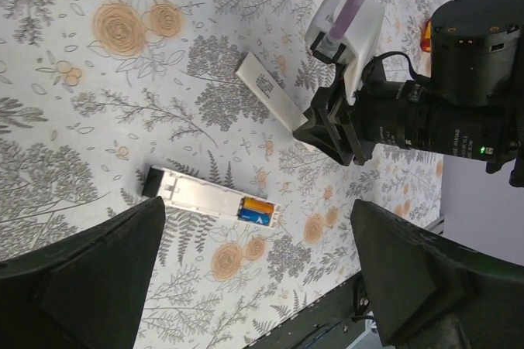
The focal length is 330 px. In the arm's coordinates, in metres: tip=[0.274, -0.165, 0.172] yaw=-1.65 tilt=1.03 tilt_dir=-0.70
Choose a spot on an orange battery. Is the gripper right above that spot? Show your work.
Orange battery: pixel (253, 205)
Where the gripper would land: (120, 175)
Gap right in the picture ≈ 0.124 m
Gap up in the picture ≈ -0.039 m
Picture right, in the arm's axes = (cos(yaw), sin(yaw)) = (cos(-1.65), sin(-1.65)) = (-0.079, -0.997)
Picture up, in the arm's axes = (-sin(yaw), cos(yaw)) = (0.997, -0.079)
Move = gap right × picture right + gap up × picture up = 0.124 × (-0.079, -0.997) + (-0.039) × (0.997, -0.079) = (-0.049, -0.121) m
Target = tip + move = (0.274, -0.165) + (-0.049, -0.121) = (0.225, -0.286) m
Distance to move = √((-0.049)² + (-0.121)²) = 0.131 m
Lined up (within 0.02 m)? 0.131 ≥ 0.02, so no
